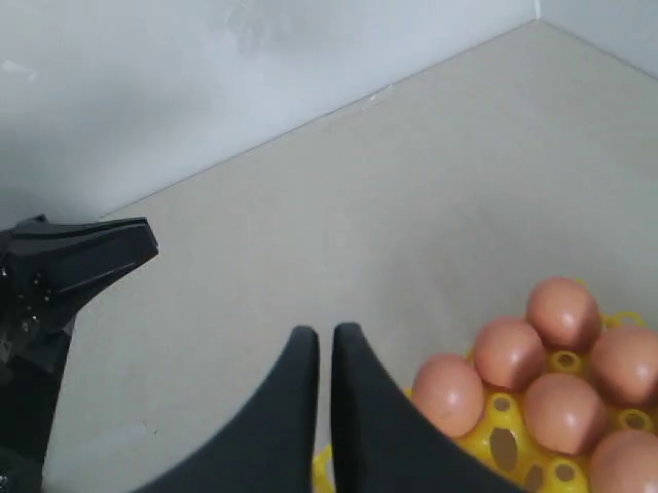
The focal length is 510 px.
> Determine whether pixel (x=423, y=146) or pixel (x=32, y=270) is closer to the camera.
pixel (x=32, y=270)
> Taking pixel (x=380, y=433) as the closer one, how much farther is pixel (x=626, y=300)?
about 30.9 centimeters
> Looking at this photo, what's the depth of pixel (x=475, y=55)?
about 73.5 centimeters
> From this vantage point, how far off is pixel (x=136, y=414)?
about 47.8 centimeters
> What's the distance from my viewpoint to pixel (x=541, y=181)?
about 50.7 centimeters
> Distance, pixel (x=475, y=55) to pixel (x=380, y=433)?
about 74.5 centimeters
